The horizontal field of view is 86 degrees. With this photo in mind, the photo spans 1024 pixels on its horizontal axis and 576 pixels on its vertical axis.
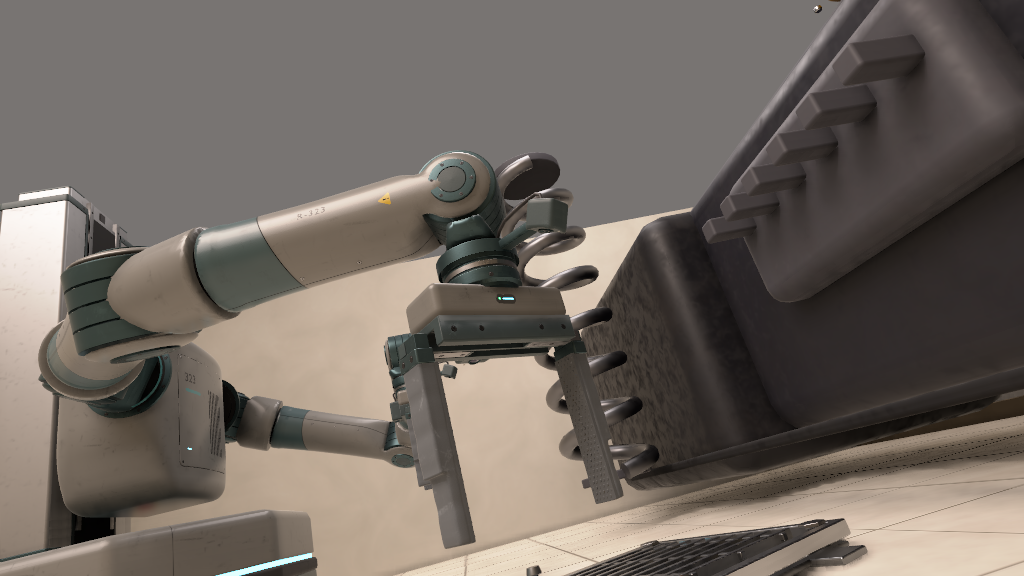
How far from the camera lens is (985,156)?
0.82 meters

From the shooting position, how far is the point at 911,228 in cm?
102.6

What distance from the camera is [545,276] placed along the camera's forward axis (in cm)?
346.0

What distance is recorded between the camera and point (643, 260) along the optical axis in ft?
6.12

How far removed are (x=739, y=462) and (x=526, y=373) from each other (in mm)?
1724

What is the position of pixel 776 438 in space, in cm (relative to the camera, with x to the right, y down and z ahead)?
(59.0, 33.6, 123.0)

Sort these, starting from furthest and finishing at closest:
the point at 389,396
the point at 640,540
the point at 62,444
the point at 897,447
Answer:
the point at 389,396
the point at 897,447
the point at 640,540
the point at 62,444

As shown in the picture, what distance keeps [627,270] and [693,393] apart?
52.3 centimetres

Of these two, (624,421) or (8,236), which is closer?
(8,236)

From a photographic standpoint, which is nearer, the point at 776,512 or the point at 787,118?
the point at 787,118

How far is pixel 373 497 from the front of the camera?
2.90 meters

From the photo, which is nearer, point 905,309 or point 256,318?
point 905,309

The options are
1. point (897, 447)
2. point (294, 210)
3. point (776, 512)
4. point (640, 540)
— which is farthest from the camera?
point (897, 447)

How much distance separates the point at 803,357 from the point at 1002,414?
1.60 m

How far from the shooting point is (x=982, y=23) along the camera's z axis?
82.9cm

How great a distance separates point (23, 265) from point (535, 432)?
2.46 m

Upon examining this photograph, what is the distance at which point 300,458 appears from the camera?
2948 millimetres

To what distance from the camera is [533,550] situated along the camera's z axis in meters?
2.05

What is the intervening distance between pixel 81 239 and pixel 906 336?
1.66 metres

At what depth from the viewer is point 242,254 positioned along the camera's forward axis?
46.1 centimetres

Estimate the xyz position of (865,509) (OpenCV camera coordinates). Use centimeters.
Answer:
(65.6, 41.1, 102.3)

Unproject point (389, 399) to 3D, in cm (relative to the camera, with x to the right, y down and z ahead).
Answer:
(-68.9, 62.7, 310.0)

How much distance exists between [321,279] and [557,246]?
1.90 m
